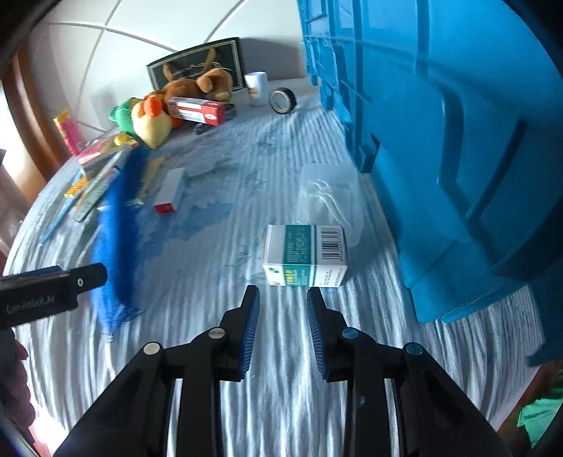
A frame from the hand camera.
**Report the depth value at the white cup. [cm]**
37 cm.

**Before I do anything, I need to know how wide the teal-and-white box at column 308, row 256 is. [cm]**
6 cm.

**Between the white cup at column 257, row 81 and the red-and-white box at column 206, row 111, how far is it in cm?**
14 cm.

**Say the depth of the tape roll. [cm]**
35 cm.

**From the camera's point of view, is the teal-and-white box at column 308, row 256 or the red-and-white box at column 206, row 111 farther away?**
The red-and-white box.

